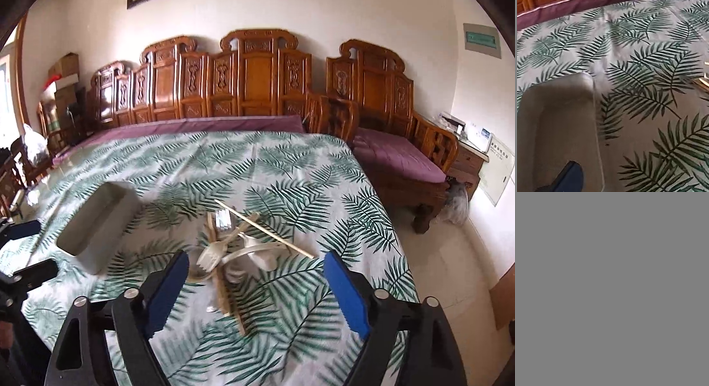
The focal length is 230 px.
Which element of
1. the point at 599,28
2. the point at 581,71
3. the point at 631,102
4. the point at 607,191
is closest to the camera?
the point at 607,191

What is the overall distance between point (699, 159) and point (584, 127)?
16.7 centimetres

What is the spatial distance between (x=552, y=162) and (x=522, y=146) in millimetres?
48

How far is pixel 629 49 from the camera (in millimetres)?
465

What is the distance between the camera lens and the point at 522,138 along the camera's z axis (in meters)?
0.298

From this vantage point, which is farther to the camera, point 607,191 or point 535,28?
point 535,28

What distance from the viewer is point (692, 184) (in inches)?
9.27

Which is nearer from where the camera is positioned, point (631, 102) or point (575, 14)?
point (631, 102)

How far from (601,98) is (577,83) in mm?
47

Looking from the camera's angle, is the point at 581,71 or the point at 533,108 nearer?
the point at 533,108

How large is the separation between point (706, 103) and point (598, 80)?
195mm

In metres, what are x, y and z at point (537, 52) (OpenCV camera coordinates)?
(-0.199, -0.110, 0.550)

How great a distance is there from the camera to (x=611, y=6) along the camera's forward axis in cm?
66.7

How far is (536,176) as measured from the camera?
290 millimetres

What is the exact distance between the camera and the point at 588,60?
465 mm

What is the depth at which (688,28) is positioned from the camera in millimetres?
489

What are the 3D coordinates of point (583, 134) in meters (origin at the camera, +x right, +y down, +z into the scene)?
(-0.044, 0.054, 0.321)

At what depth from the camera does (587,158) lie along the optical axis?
0.293 meters

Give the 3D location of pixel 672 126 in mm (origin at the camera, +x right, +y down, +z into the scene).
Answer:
(82, 43, 303)

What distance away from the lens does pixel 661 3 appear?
2.047 feet

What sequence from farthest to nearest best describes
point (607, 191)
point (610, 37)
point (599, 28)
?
point (599, 28)
point (610, 37)
point (607, 191)

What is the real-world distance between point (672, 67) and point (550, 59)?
0.915 ft

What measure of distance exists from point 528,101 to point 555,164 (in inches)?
4.27
